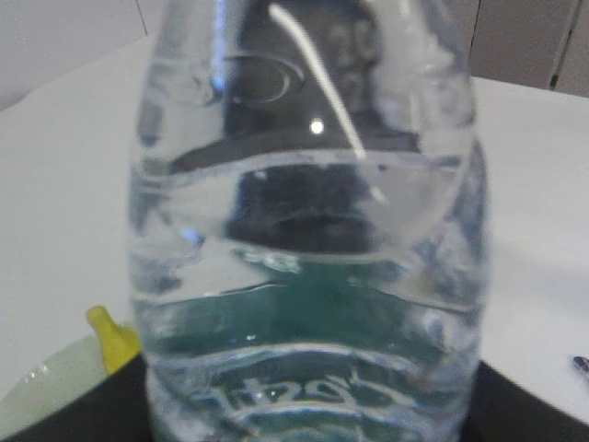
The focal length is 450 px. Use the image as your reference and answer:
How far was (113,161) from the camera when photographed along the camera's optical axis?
66.7cm

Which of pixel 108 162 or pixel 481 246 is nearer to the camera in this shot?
pixel 481 246

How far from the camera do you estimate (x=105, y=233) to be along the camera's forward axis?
1.809 feet

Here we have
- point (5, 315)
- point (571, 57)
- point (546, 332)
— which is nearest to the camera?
point (546, 332)

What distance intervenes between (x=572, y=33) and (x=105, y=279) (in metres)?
1.603

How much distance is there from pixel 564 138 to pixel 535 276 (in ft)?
0.858

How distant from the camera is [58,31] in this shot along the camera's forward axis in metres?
0.842

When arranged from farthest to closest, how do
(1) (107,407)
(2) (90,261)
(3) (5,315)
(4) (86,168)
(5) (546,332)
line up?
(4) (86,168) > (2) (90,261) > (3) (5,315) > (5) (546,332) > (1) (107,407)

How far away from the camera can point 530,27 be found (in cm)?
154.3

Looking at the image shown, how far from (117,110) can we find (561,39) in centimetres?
143.2

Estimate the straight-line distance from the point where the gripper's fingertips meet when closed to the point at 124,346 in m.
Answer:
0.277

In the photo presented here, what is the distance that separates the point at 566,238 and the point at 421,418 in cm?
47.3

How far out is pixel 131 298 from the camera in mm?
470

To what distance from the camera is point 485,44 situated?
1.683m

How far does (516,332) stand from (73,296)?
43.9cm

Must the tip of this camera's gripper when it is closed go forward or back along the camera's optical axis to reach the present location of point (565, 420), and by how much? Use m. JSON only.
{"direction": "back", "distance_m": 0.054}

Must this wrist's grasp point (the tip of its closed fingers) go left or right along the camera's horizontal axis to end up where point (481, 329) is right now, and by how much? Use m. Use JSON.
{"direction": "right", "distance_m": 0.166}

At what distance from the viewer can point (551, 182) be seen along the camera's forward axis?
0.552 m

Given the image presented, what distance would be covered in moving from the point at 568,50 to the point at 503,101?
41.88 inches

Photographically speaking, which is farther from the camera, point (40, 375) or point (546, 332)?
point (546, 332)

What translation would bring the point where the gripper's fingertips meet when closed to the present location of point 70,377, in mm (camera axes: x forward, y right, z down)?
(246, -183, 106)

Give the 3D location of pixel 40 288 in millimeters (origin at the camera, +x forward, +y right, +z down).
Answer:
(494, -276, 90)

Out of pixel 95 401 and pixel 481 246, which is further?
pixel 481 246

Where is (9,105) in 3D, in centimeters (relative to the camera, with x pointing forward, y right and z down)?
(83.0, -52.0, -18.1)

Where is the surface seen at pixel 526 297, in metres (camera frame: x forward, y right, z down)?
(0.433, 0.219, 0.088)

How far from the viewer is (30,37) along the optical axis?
31.87 inches

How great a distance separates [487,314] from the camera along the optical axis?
423mm
